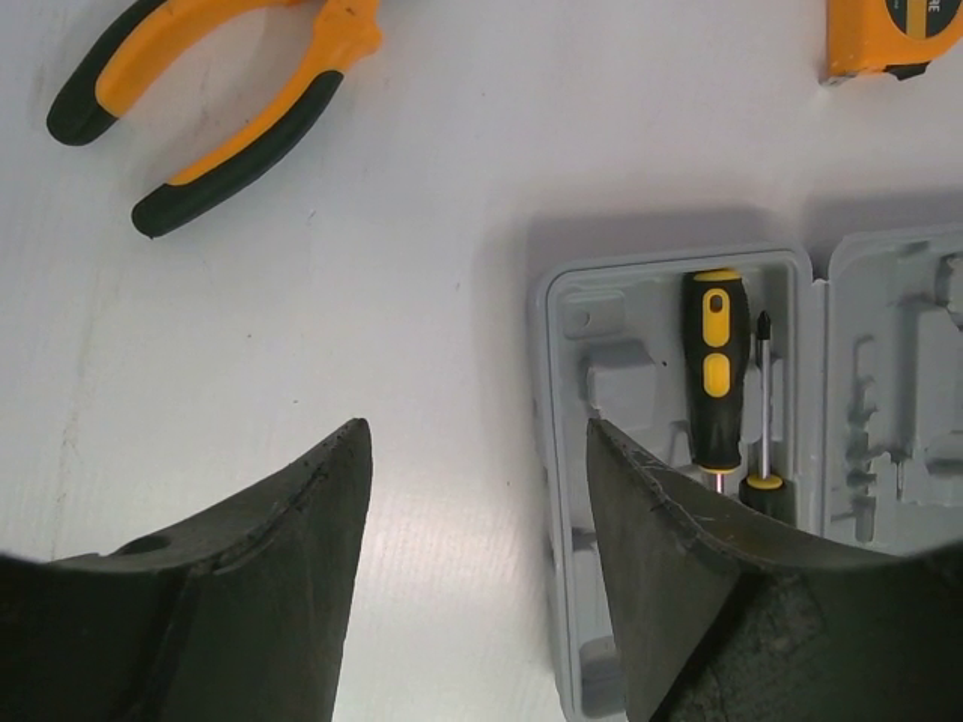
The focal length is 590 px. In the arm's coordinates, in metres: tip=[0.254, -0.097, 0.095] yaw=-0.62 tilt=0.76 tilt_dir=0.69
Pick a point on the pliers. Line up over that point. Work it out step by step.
Pliers: pixel (155, 30)
Where the gripper would land: (427, 378)
Offset right in the image: about -0.085 m
Offset up in the image: about 0.116 m
Image right, in the arm's axes = (cos(yaw), sin(yaw)) = (cos(-0.62), sin(-0.62)) = (0.814, -0.581)
Image up, in the arm's axes = (-sin(yaw), cos(yaw)) = (0.581, 0.814)
Move = offset right * image right + offset up * image up = -0.085 * (0.814, -0.581) + 0.116 * (0.581, 0.814) = (-0.002, 0.144) m
New position = tip + move = (0.254, -0.097) + (-0.002, 0.144) = (0.252, 0.047) m
Length of the move = sqrt((-0.002)^2 + 0.144^2) = 0.144 m
Lined up to begin with (within 0.02 m)? 0.144 >= 0.02, so no
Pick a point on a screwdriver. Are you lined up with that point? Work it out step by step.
Screwdriver: pixel (716, 322)
Where the gripper would land: (427, 378)
Offset right in the image: about 0.110 m
Offset up in the image: about 0.021 m
Image right, in the arm's axes = (cos(yaw), sin(yaw)) = (cos(-0.62), sin(-0.62)) = (0.814, -0.581)
Image up, in the arm's axes = (-sin(yaw), cos(yaw)) = (0.581, 0.814)
Move = offset right * image right + offset up * image up = 0.110 * (0.814, -0.581) + 0.021 * (0.581, 0.814) = (0.102, -0.047) m
New position = tip + move = (0.254, -0.097) + (0.102, -0.047) = (0.356, -0.144) m
Length of the move = sqrt(0.102^2 + (-0.047)^2) = 0.112 m
Lined up (within 0.02 m)? 0.112 >= 0.02, so no
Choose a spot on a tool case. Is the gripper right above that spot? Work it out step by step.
Tool case: pixel (867, 337)
Where the gripper would land: (427, 378)
Offset right in the image: about 0.205 m
Offset up in the image: about 0.011 m
Image right, in the arm's axes = (cos(yaw), sin(yaw)) = (cos(-0.62), sin(-0.62)) = (0.814, -0.581)
Image up, in the arm's axes = (-sin(yaw), cos(yaw)) = (0.581, 0.814)
Move = offset right * image right + offset up * image up = 0.205 * (0.814, -0.581) + 0.011 * (0.581, 0.814) = (0.173, -0.110) m
New position = tip + move = (0.254, -0.097) + (0.173, -0.110) = (0.427, -0.207) m
Length of the move = sqrt(0.173^2 + (-0.110)^2) = 0.205 m
Lined up (within 0.02 m)? 0.205 >= 0.02, so no
